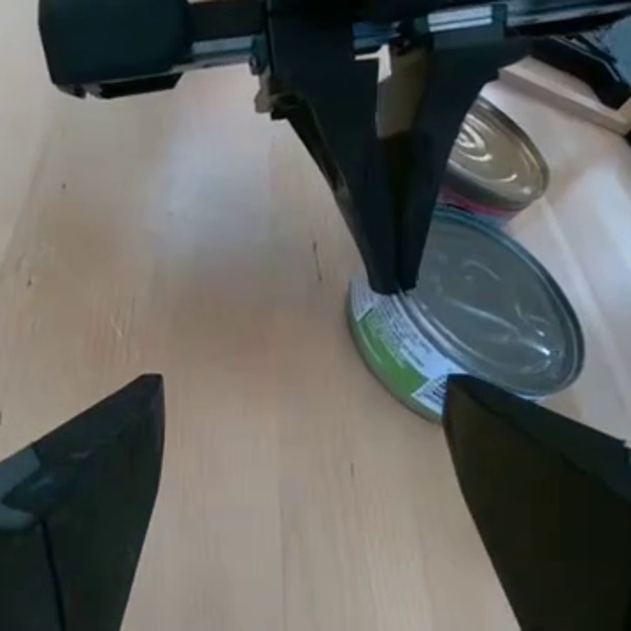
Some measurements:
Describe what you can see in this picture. Two cans sit on a light wooden surface, with a black gripper touching or hovering right by the nearer one and the dark jaws of another gripper in the foreground.
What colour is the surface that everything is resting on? It is a light beige, pale wood colour.
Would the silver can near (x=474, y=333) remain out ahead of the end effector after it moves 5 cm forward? yes
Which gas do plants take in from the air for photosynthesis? Carbon dioxide
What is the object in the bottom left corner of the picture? One of your gripper's jaws
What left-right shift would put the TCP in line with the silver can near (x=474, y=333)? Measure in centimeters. right by 6.6 cm
